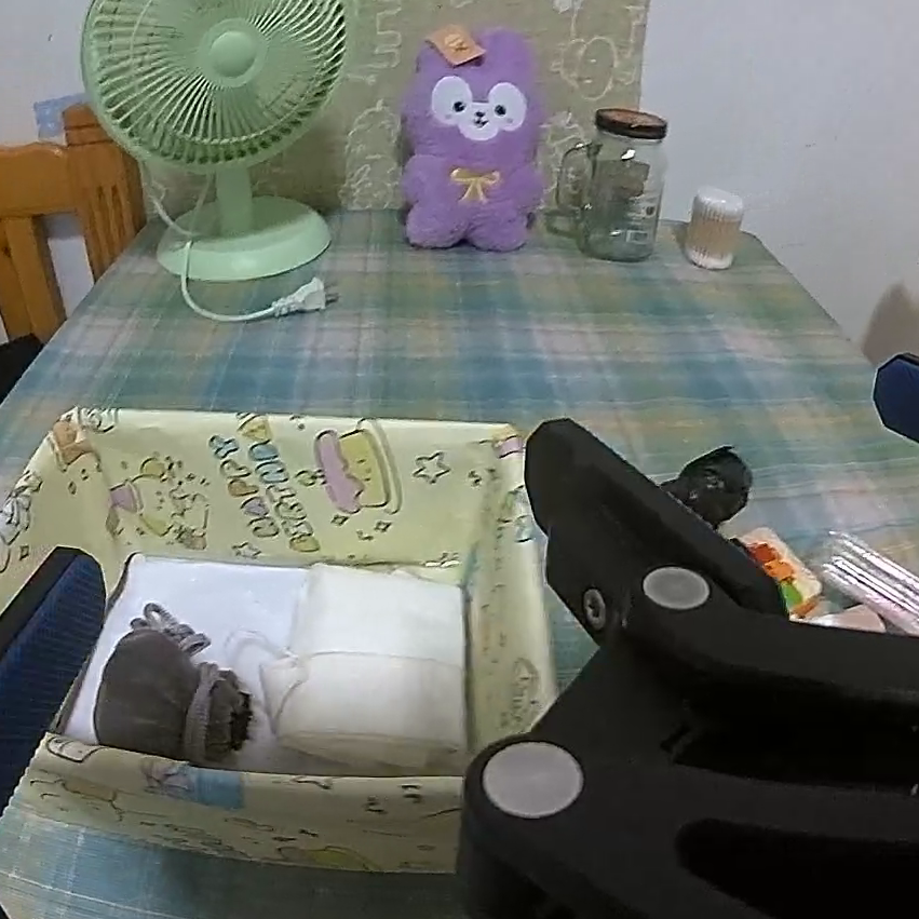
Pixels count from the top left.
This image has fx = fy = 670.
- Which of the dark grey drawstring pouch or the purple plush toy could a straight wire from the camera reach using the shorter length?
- the dark grey drawstring pouch
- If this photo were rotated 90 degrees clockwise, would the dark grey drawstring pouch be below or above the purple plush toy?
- above
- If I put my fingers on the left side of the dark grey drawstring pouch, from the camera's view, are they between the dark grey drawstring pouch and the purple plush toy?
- no
